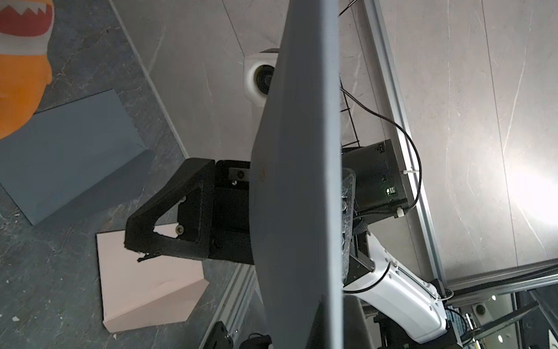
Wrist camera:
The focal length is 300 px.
Looking at the spot at (456, 13) and the spot at (324, 275), what sits nearer the lens is the spot at (324, 275).
The distance between the lens and the spot at (501, 172) is 0.634 m.
Taking the spot at (58, 216) as the reference, the spot at (144, 104) is farther away by 0.189 m.
